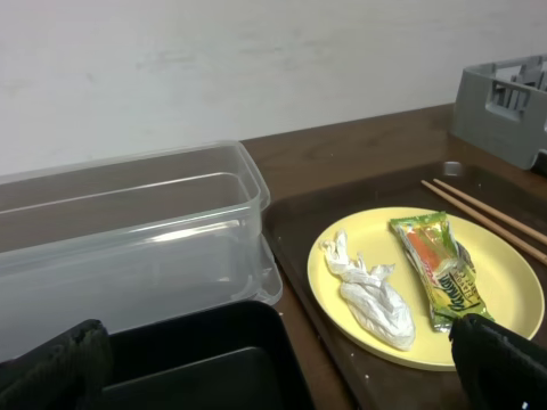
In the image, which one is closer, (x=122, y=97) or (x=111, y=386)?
(x=111, y=386)

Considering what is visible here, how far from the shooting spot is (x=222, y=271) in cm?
29.3

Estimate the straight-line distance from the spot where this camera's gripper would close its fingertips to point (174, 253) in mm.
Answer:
185

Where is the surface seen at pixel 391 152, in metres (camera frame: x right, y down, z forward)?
(0.178, -0.080, 0.555)

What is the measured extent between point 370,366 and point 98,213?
0.280 meters

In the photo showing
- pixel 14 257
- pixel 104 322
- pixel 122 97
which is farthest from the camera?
pixel 122 97

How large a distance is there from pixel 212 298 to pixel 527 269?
260 millimetres

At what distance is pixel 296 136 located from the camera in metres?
0.627

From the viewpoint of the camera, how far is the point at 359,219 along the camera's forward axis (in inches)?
14.92

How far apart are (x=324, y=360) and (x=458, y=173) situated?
0.327 m

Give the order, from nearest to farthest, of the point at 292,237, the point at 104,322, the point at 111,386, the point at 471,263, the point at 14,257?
the point at 14,257
the point at 111,386
the point at 104,322
the point at 471,263
the point at 292,237

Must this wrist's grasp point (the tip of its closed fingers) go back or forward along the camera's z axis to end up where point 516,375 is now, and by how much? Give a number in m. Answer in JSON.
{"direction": "back", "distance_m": 0.029}

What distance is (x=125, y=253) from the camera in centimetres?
25.3

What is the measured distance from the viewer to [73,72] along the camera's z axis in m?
0.504

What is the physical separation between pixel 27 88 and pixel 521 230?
62.4cm

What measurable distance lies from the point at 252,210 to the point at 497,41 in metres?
0.688

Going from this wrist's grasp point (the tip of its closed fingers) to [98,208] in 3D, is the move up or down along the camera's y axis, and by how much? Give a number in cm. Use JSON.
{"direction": "up", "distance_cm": 3.0}

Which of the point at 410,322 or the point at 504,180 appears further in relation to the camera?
the point at 504,180

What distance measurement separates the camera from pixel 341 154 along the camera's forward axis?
1.828 ft

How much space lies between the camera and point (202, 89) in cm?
56.6

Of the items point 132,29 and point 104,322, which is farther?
point 132,29

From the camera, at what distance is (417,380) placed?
0.812 feet

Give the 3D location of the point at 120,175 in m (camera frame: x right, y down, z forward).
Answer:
(-0.145, -0.028, 0.351)

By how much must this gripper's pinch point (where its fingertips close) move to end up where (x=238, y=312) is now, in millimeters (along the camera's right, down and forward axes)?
(-25, 43, 171)

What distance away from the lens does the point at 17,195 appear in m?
0.334

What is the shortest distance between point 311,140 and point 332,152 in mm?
53

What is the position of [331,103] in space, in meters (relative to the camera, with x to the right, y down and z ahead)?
(0.100, -0.178, 0.643)
